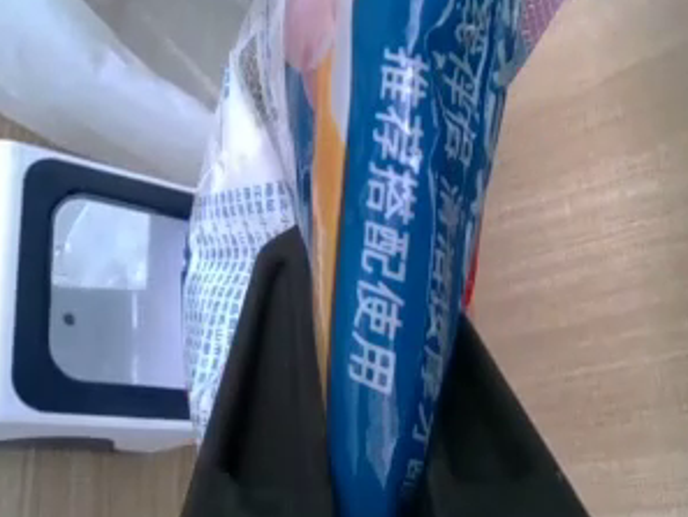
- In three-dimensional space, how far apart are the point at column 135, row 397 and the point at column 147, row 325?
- 28 mm.
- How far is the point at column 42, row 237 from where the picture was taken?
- 253 mm.
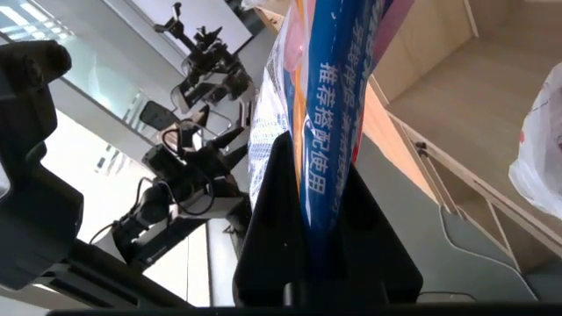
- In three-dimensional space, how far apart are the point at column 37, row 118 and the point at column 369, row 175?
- 1495 mm.
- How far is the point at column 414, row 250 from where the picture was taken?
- 1144 mm.
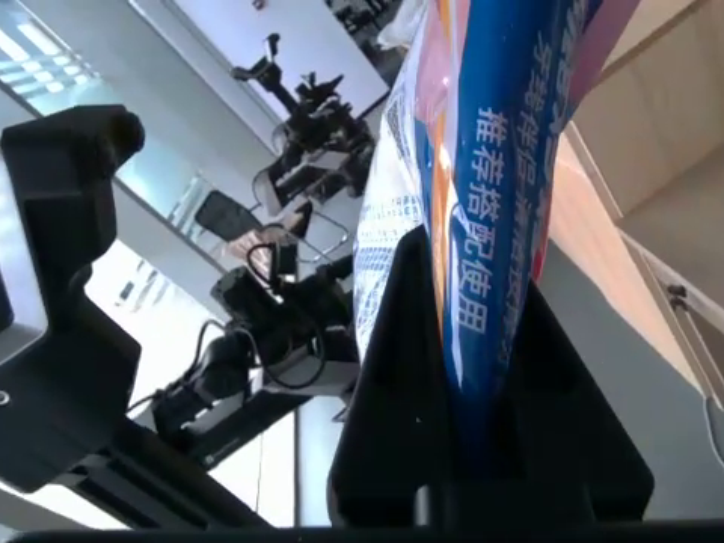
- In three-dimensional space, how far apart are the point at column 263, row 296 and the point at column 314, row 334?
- 81 mm.
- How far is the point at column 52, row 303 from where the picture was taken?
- 245 mm.
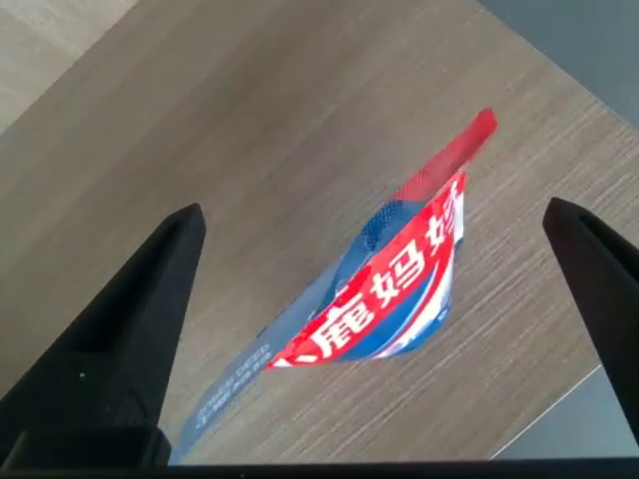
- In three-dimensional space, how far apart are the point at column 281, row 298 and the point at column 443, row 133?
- 179 mm.
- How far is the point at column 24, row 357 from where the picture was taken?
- 369 mm.
